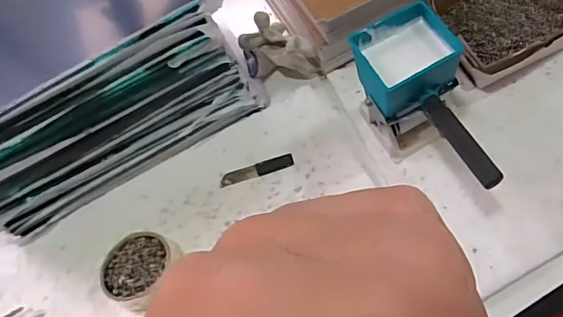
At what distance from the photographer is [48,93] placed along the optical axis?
1.967 ft

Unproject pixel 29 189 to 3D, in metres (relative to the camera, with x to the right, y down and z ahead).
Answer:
(-0.306, 0.032, 0.712)

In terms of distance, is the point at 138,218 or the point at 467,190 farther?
the point at 138,218

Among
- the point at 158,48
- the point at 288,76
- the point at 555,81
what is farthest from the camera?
the point at 288,76

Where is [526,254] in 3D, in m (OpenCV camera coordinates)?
(0.309, 0.122, 0.586)

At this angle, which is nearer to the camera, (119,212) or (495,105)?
(495,105)

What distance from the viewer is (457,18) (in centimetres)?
71.1

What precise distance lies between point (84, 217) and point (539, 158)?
2.133ft

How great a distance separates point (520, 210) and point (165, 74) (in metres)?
0.493

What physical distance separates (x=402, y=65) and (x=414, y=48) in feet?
0.129

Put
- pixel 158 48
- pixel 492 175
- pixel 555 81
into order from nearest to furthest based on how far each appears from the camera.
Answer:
pixel 492 175
pixel 158 48
pixel 555 81

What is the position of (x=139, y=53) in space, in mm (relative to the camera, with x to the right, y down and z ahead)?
(-161, -127, 612)

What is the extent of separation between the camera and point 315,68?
787mm

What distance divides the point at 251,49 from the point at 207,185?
0.728ft

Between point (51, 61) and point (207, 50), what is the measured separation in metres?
0.305

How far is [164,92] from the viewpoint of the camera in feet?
2.225

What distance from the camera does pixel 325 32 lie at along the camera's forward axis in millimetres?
677

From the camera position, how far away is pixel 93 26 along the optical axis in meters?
0.813

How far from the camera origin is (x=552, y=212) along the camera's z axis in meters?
0.600

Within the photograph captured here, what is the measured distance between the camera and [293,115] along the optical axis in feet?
2.476

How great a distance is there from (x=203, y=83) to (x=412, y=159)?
1.005 ft

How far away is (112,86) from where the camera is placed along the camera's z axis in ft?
2.084
